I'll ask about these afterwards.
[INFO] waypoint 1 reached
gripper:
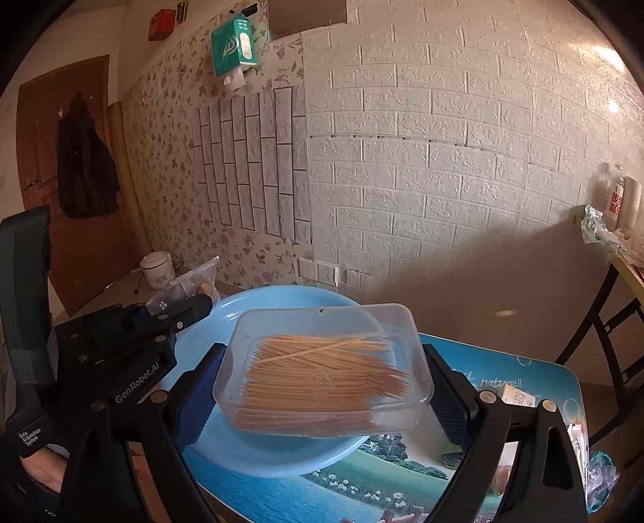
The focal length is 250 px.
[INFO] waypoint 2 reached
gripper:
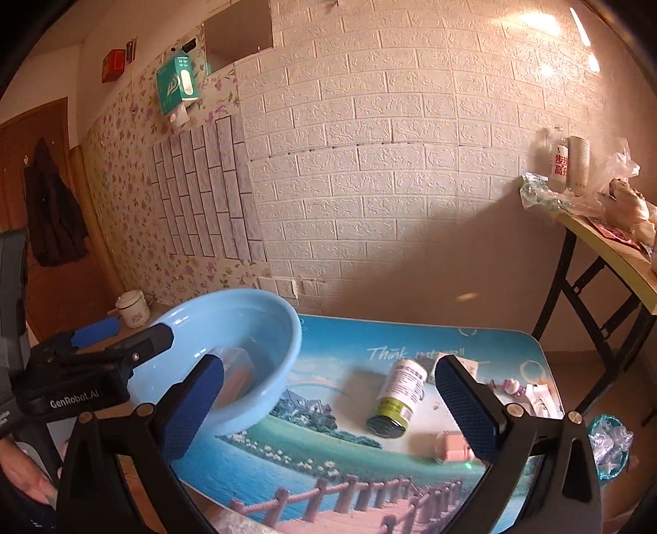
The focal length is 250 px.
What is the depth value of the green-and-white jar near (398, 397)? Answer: Estimated at 245 mm.
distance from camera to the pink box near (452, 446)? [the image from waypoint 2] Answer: The pink box near (452, 446) sits about 196 mm away.
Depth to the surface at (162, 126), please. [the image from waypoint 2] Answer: Looks like 787 mm.
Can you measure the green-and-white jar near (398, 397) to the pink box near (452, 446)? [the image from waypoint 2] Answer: About 84 mm, straight-line.
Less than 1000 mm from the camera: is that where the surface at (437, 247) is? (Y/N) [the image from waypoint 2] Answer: Y.
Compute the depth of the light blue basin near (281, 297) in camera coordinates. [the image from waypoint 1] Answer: It's roughly 345 mm from the lens.
